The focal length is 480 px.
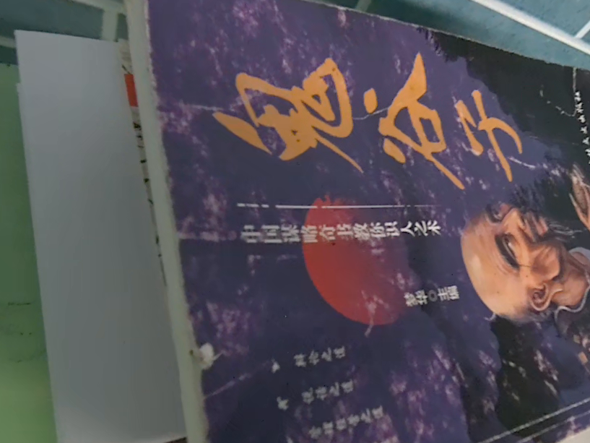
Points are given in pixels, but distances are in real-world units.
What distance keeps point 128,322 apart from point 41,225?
36 mm

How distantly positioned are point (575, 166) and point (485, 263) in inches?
3.43

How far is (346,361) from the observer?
126 mm

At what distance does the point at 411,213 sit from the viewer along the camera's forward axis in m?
0.158

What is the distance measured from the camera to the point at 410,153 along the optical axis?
16.8cm

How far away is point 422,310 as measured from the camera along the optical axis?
0.143 m

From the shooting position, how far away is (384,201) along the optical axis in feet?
0.509

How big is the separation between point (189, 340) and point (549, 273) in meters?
0.135

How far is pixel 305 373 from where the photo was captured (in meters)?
0.120

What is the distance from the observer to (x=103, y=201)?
0.167 metres

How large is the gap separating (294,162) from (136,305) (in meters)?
0.062

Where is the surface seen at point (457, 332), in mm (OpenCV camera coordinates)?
(52, 33, 145)

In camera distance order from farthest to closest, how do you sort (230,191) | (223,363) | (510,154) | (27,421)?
(510,154) > (27,421) > (230,191) > (223,363)

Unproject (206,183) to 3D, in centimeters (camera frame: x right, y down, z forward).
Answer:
(-2.1, -0.8, 13.2)

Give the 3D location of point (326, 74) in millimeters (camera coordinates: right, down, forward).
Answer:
(12, -45, 166)

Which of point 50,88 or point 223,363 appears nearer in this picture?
point 223,363

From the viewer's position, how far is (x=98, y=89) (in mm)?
185

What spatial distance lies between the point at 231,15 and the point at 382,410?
0.389 ft

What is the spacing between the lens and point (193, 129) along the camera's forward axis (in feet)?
0.451

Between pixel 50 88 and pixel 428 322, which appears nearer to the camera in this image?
pixel 428 322

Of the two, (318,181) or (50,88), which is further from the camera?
(50,88)

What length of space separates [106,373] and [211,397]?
47mm

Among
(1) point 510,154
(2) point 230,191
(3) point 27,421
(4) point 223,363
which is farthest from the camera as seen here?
(1) point 510,154
